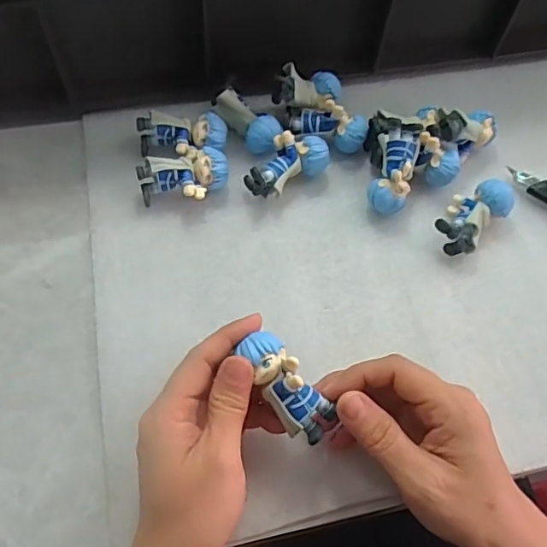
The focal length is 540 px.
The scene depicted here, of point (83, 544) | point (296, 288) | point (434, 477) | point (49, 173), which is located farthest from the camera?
point (49, 173)

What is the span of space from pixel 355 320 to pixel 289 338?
0.153 feet

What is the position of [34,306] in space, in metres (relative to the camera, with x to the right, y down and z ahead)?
(-0.155, 0.021, 0.349)

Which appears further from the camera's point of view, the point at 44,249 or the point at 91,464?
the point at 44,249

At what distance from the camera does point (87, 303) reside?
0.352 metres

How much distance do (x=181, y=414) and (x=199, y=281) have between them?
116 millimetres

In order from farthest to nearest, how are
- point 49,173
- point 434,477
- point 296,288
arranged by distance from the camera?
point 49,173
point 296,288
point 434,477

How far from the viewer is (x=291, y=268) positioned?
36.7 cm

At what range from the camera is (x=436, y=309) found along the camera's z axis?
36.2 cm

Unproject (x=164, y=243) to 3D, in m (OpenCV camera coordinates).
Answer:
(-0.075, -0.021, 0.371)

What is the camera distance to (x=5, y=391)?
0.323 m

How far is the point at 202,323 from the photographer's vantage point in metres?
0.342

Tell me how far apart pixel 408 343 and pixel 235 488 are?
0.152 m

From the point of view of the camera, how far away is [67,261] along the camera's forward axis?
1.195ft

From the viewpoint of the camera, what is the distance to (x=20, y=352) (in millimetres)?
334

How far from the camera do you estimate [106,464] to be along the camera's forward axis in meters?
0.303

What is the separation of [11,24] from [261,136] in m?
0.179

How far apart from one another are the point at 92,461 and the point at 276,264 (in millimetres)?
166

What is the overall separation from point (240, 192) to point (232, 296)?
8.3cm

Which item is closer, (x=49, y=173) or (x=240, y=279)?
(x=240, y=279)

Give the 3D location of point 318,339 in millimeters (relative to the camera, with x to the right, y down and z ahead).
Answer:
(28, 42, 346)

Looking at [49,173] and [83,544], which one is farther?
[49,173]

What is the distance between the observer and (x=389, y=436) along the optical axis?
264 mm
